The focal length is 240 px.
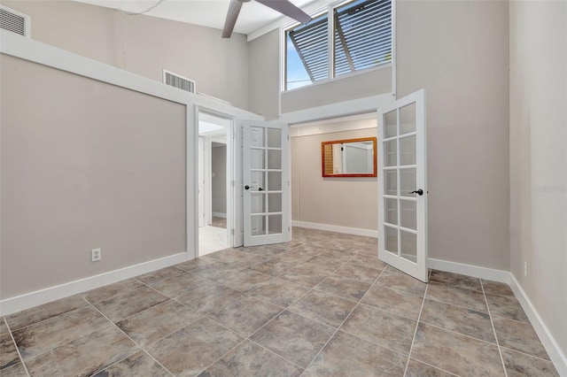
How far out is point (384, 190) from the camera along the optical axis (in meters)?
3.10

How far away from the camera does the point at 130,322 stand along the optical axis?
177cm

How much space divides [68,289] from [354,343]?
8.14 feet

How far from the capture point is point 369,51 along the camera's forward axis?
3.46 metres

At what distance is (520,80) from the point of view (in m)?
2.10

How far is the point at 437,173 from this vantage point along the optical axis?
2834 millimetres

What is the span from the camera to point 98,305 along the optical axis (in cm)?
202

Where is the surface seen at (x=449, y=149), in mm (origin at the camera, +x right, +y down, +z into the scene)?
(1894, -449, 2752)

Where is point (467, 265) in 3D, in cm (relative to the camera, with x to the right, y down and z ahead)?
(204, 86, 268)

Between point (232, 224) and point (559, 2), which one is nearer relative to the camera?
point (559, 2)

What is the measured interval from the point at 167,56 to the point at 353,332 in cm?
406

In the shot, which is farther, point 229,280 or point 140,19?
point 140,19

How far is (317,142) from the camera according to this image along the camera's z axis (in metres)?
5.27

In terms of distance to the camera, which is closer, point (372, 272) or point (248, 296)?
point (248, 296)

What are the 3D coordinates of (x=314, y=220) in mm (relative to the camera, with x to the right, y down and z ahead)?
(673, 712, 5316)

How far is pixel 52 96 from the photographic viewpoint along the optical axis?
2100 millimetres

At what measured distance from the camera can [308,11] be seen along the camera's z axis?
12.6 ft

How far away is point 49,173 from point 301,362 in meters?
2.50

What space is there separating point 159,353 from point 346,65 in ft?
13.1

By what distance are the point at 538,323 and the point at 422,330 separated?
745mm

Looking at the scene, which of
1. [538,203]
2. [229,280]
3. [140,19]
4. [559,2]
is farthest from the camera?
[140,19]

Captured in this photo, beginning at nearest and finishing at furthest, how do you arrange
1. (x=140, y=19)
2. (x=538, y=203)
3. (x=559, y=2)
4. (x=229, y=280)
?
(x=559, y=2) → (x=538, y=203) → (x=229, y=280) → (x=140, y=19)

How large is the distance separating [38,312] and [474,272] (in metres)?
4.08
